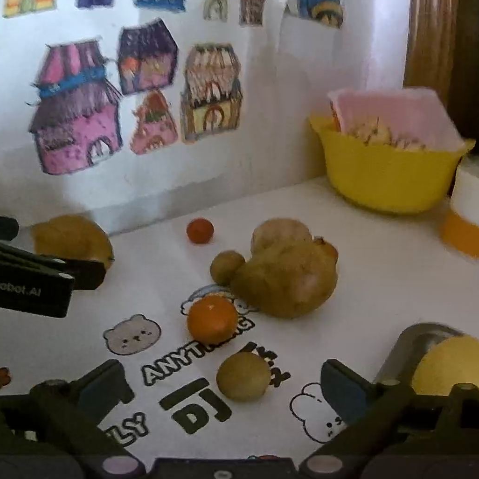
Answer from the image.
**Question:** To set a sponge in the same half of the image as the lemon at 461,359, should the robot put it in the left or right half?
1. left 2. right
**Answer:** 2. right

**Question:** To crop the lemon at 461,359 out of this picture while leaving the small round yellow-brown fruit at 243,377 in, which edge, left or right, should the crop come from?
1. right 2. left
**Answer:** 1. right

